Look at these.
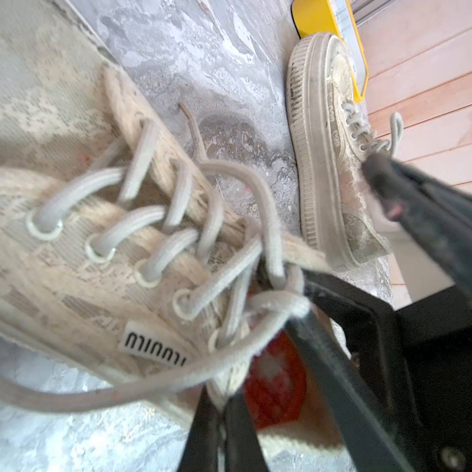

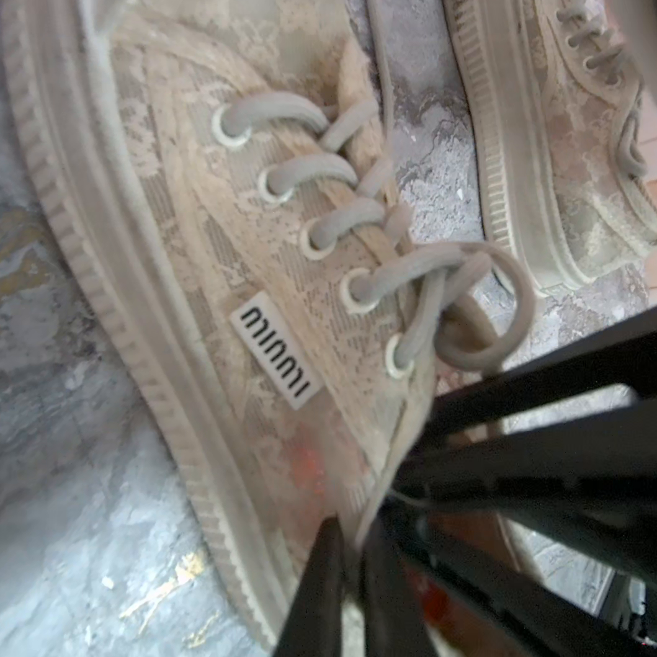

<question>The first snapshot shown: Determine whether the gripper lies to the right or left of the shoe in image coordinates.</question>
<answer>left</answer>
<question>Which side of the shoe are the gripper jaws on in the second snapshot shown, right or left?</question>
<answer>right</answer>
